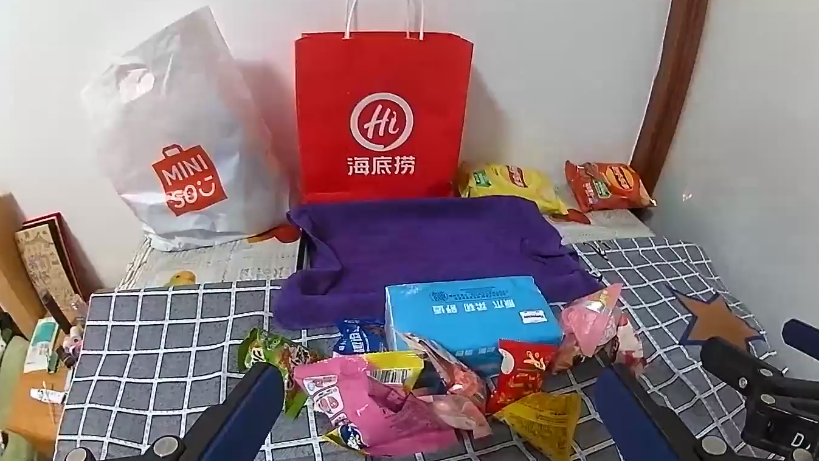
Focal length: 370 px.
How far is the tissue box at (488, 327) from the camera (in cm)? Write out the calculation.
Actual span ≈ 15.8 cm
Endpoints: (386, 335), (557, 322)
Span in the image = sqrt((557 - 386)^2 + (335 - 322)^2) = 171 px
Depth = focal length * actual span / span in the image = 370 * 15.8 / 171 = 34.2 cm
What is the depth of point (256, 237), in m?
0.499
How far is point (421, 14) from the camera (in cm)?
47.6
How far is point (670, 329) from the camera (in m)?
0.407
